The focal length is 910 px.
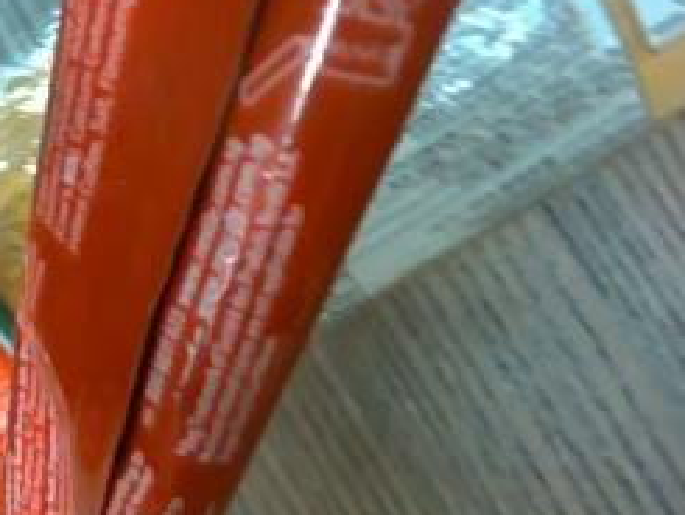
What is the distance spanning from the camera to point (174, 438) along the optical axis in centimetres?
6.7

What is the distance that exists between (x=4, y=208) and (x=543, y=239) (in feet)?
0.295

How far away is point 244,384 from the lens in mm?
65

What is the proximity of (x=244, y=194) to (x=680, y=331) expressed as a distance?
122 mm

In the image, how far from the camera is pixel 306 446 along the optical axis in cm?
16.4

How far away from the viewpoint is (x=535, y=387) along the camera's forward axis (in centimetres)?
16.5

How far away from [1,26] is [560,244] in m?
0.099

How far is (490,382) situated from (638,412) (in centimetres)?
2.4

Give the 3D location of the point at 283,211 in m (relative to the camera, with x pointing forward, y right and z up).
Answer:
(0.060, -0.004, 0.003)

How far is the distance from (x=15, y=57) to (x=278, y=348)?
91 millimetres

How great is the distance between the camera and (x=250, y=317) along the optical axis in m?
0.063

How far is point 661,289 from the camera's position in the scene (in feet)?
0.542

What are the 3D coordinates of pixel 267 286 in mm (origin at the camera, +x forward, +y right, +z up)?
(62, -5, -2)

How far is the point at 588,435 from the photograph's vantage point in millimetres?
165

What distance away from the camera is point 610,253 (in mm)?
165

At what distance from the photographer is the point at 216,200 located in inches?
2.40

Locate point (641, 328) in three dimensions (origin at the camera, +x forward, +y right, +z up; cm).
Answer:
(16.5, 4.8, -1.2)
